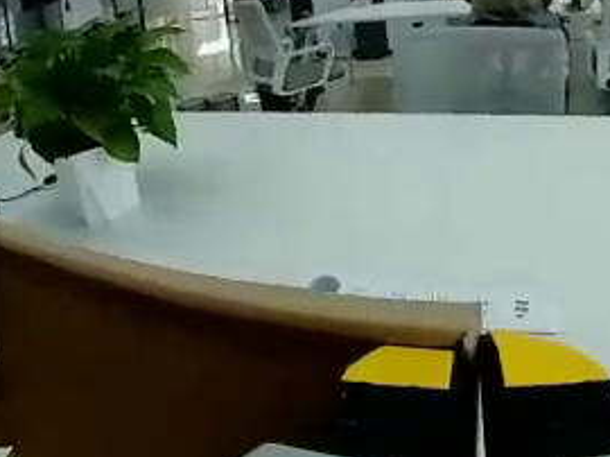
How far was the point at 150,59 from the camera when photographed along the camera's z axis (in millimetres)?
694

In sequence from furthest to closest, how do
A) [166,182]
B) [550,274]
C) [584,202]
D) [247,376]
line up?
[166,182] → [584,202] → [550,274] → [247,376]

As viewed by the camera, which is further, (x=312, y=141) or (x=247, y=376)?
(x=312, y=141)

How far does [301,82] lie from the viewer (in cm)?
284.0

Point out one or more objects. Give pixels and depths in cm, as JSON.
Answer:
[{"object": "power strip", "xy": [518, 313], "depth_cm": 42.4}, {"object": "potted plant", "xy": [98, 93], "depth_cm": 65.9}]

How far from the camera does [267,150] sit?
3.113 feet

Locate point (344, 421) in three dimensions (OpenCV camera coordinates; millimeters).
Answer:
(5, 34, 80)

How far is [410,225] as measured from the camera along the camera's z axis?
1.995ft

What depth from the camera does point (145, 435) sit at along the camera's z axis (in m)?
0.174

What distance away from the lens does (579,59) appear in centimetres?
221.7

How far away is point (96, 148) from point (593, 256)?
709 millimetres

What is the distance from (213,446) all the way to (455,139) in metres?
0.789

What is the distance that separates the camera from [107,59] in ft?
2.165

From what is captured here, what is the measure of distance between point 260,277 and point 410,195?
254 mm

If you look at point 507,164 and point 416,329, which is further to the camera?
point 507,164

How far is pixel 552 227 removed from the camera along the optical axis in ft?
1.735

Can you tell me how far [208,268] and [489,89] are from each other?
2.816 ft

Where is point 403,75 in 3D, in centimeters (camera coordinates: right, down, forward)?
(25.7, -40.7, 120.7)
